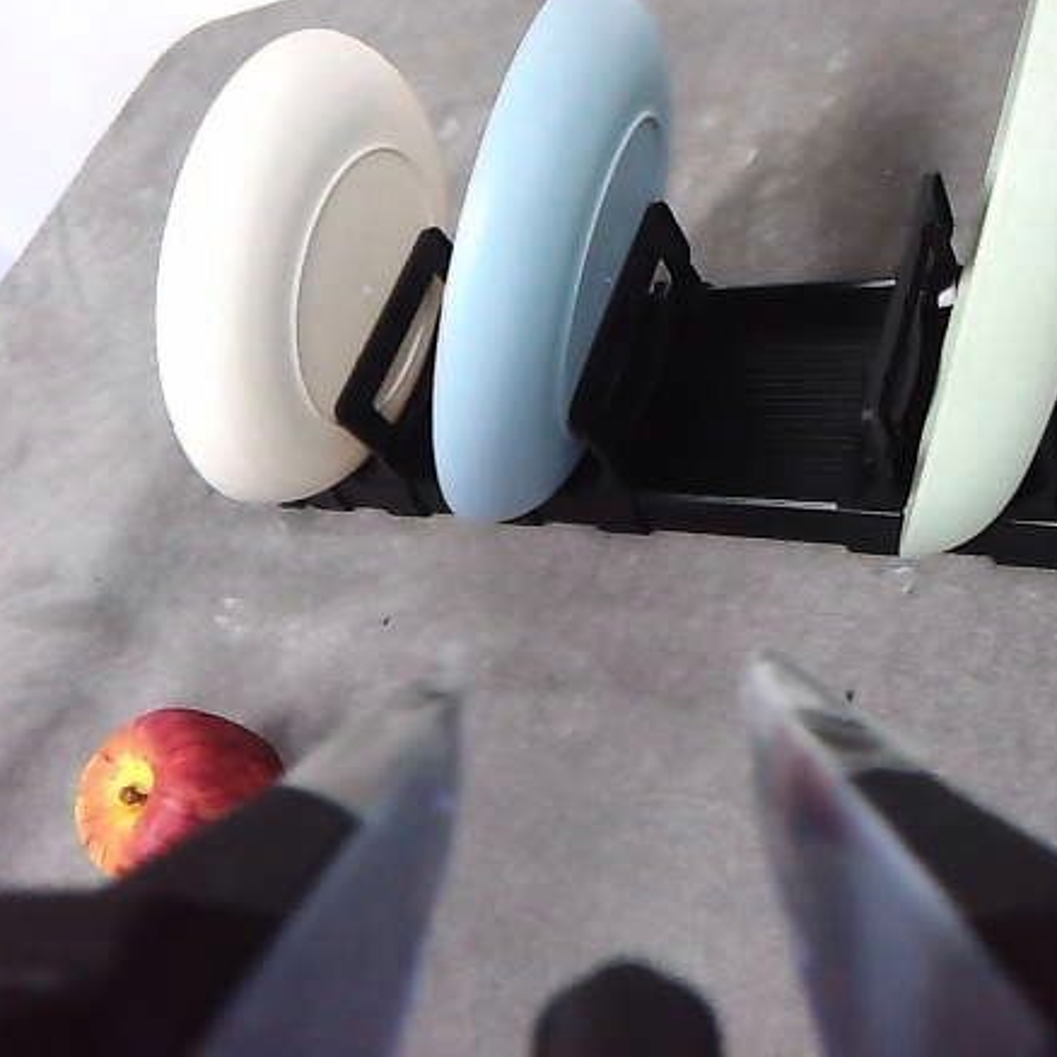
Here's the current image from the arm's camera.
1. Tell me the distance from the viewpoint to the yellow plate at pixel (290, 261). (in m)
0.415
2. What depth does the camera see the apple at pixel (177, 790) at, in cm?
40.8
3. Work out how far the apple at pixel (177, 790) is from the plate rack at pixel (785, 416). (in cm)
27.3
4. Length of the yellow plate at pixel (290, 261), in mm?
188
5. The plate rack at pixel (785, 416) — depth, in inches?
17.2
